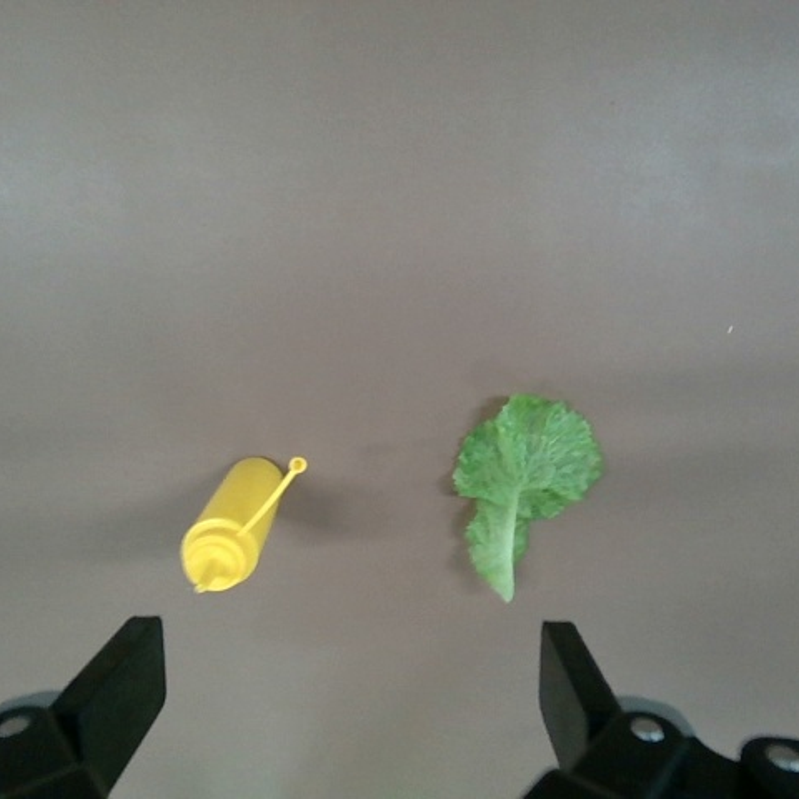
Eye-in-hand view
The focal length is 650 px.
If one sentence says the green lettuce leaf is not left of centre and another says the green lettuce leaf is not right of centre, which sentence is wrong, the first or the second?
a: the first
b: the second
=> b
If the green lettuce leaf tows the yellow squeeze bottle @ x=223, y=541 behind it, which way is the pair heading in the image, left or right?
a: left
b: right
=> b
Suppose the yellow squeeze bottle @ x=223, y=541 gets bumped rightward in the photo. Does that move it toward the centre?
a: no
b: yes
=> b
